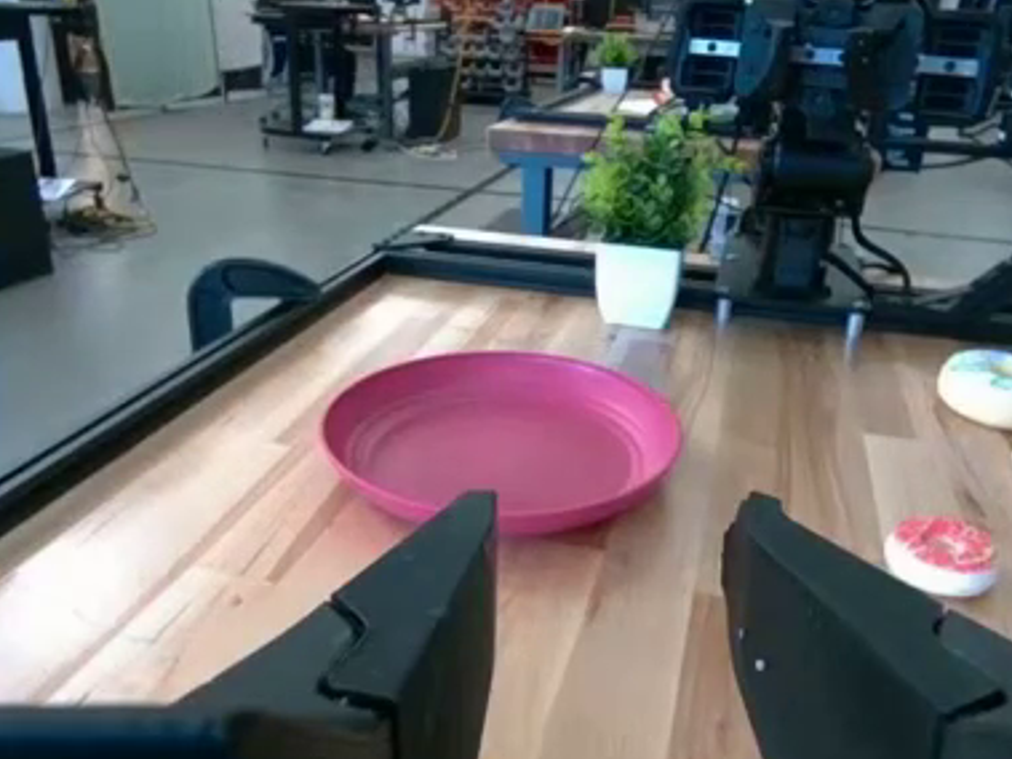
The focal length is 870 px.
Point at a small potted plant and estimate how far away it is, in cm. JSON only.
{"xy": [652, 167], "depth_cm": 66.7}
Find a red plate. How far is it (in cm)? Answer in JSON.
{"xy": [532, 426], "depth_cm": 52.9}
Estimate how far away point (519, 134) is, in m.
1.914
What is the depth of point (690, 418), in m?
0.559
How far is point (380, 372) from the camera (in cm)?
52.7
